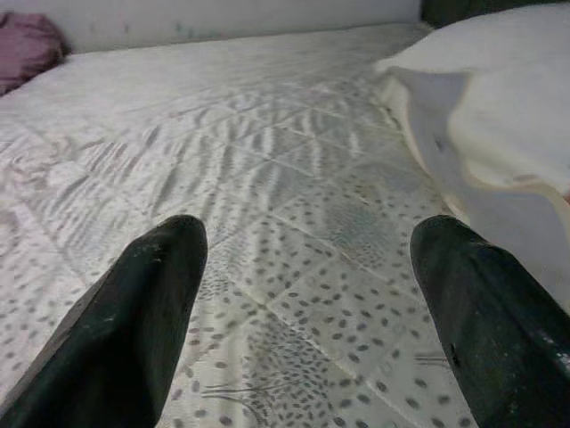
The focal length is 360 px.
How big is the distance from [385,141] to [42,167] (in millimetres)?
536

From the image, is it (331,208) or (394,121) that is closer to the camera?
(331,208)

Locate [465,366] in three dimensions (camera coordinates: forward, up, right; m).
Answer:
(0.076, -0.032, 0.038)

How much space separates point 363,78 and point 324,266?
0.559 m

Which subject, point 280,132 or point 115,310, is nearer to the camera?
point 115,310

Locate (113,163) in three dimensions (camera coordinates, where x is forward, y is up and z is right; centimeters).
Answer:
(55.7, 7.6, -26.5)

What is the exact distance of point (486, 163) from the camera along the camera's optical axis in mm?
297

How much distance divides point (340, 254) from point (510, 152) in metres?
0.168

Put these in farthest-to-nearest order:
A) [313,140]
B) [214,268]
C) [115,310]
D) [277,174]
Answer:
[313,140]
[277,174]
[214,268]
[115,310]

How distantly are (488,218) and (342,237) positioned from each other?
13.6cm

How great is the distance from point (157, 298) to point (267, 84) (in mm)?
792

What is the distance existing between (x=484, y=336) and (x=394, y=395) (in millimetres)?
206

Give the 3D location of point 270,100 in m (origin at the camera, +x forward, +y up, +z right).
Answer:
(0.715, 0.223, -0.031)

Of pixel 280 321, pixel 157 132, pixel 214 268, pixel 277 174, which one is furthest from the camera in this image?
pixel 157 132

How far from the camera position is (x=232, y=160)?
53.0 centimetres

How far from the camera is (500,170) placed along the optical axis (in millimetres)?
280

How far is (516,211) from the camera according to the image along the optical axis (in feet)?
0.856

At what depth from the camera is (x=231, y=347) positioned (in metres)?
0.283

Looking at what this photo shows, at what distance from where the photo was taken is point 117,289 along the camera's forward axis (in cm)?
6.3

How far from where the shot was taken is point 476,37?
419 mm

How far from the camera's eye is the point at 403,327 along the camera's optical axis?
28.6 centimetres

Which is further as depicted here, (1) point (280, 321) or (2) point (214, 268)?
(2) point (214, 268)

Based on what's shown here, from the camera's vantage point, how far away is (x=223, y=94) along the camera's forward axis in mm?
765
